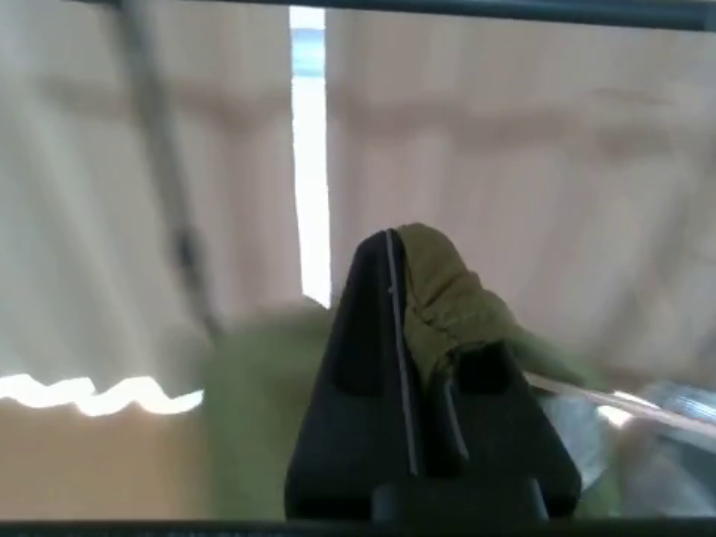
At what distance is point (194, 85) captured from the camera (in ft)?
2.40

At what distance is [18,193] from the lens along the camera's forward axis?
87.4 centimetres

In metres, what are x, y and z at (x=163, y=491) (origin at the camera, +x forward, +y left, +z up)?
(1.193, 0.471, -0.540)

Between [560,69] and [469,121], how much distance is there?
144 mm

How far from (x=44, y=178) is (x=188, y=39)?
38.5 centimetres

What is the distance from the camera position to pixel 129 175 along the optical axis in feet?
2.75

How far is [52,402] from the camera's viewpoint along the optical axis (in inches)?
53.31

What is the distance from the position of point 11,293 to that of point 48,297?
0.255ft

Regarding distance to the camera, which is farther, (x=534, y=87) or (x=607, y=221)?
(x=607, y=221)

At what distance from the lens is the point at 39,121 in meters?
0.76

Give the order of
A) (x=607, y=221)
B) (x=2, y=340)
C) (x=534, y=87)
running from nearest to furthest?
1. (x=534, y=87)
2. (x=607, y=221)
3. (x=2, y=340)

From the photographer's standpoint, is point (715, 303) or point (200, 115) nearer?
point (200, 115)

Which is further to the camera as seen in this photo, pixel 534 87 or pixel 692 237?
pixel 692 237

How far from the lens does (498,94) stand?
72.8cm

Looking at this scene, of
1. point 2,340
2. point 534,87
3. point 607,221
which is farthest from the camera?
point 2,340

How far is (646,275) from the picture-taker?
94.3 cm

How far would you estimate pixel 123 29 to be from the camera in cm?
66.8

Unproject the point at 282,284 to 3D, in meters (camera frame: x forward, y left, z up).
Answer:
(1.022, 0.155, -0.030)

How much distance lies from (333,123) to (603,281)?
2.022 ft

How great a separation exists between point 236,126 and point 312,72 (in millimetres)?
165

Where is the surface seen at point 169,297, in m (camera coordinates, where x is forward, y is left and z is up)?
(1.045, 0.399, -0.060)

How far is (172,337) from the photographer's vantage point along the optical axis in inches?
44.87

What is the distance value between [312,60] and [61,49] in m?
0.35
